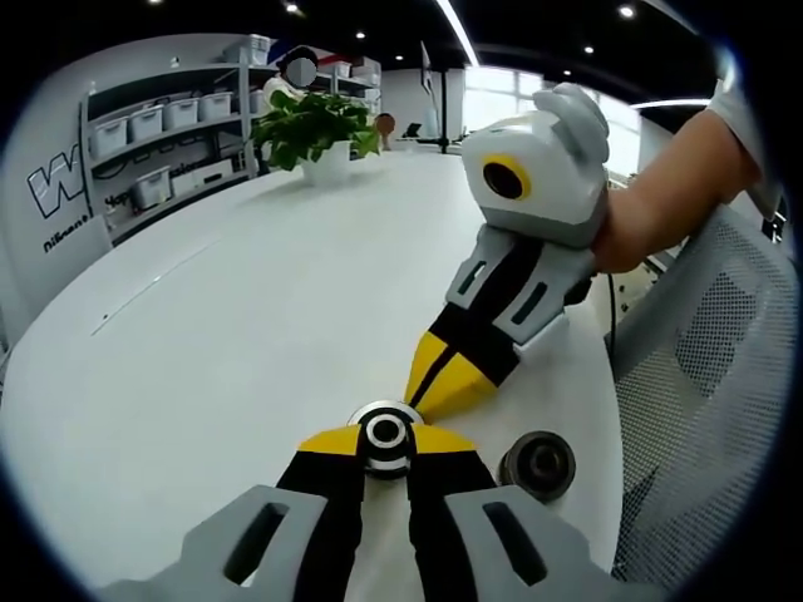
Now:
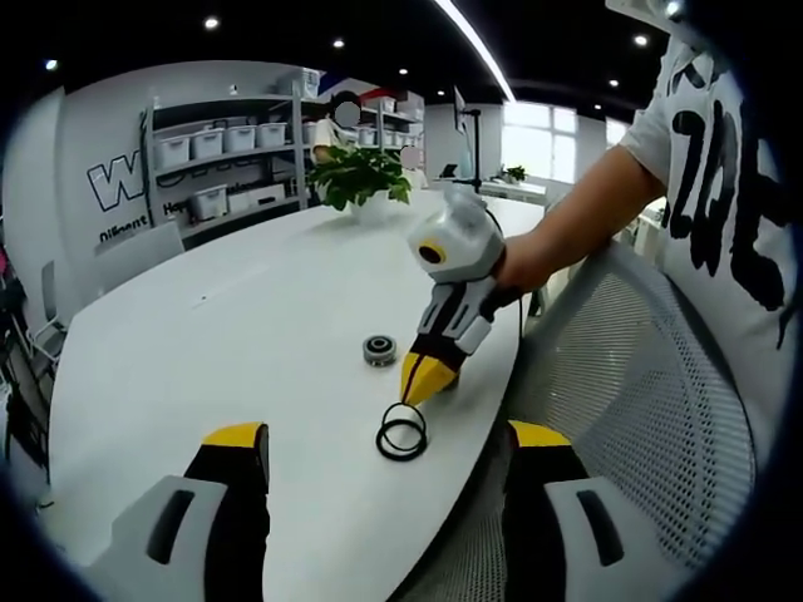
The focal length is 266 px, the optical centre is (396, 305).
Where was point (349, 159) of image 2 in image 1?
[299, 106]
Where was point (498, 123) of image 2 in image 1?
[460, 87]
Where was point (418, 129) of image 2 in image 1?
[374, 94]
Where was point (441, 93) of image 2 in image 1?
[399, 58]
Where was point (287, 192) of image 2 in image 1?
[235, 167]
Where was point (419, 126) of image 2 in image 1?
[376, 91]
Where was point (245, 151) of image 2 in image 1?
[187, 126]
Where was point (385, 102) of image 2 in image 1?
[340, 67]
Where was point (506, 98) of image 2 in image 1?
[469, 62]
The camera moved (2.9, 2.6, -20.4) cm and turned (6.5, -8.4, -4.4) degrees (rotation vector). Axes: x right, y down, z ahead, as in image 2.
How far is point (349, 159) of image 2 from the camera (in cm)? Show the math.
In image 1: (299, 106)
Lens distortion: too large to triangulate
Estimated depth ≈ 83.2 cm
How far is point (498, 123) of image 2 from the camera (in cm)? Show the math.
In image 1: (460, 87)
Lens distortion: too large to triangulate
Estimated depth ≈ 416.9 cm
